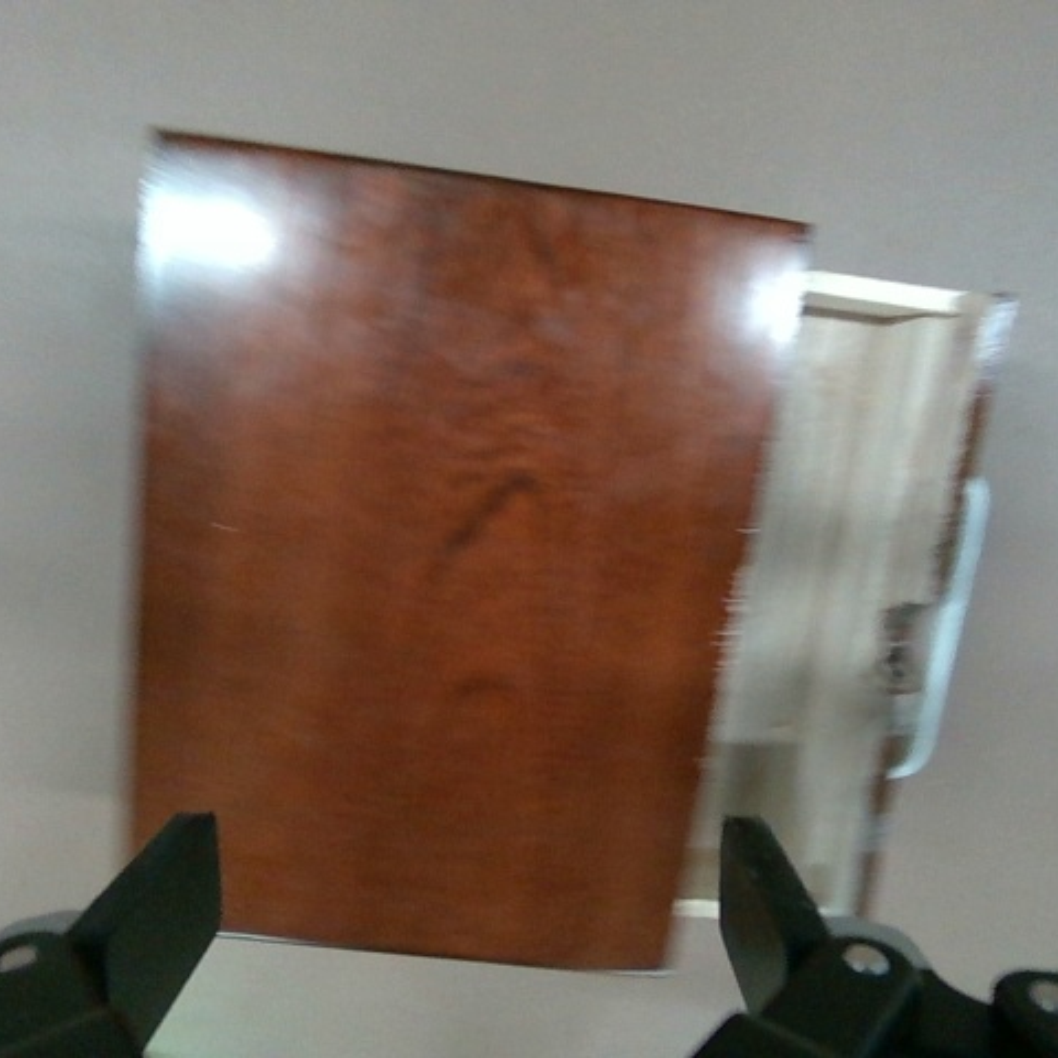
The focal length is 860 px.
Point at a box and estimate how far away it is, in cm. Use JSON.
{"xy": [450, 554], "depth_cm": 35.6}
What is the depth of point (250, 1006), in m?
0.640
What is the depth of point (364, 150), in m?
0.521
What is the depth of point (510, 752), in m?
0.374
